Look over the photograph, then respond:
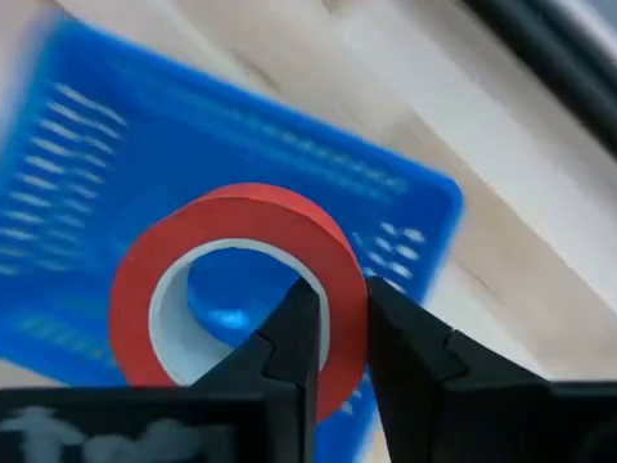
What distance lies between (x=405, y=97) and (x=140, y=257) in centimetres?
15.7

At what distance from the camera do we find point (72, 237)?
0.597ft

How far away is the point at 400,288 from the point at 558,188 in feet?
0.314

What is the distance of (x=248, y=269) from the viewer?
0.202m

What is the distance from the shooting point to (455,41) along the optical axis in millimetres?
204

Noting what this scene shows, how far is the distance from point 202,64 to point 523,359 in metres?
0.215

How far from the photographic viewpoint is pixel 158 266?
0.094m

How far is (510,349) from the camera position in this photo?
8.17 inches

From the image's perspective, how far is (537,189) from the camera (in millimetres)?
207

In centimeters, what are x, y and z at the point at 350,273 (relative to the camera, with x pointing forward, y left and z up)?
(9.5, -1.0, -0.9)

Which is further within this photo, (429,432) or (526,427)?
(429,432)

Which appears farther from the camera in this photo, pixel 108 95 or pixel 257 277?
pixel 257 277

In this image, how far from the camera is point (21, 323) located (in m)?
0.154

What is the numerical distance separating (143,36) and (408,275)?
17.0cm

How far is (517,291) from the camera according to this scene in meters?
0.207

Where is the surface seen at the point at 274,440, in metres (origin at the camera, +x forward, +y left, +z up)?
(0.037, 0.003, -0.019)

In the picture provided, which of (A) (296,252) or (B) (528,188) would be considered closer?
(A) (296,252)

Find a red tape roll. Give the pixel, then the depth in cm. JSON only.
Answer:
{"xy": [237, 283], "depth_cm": 20.2}
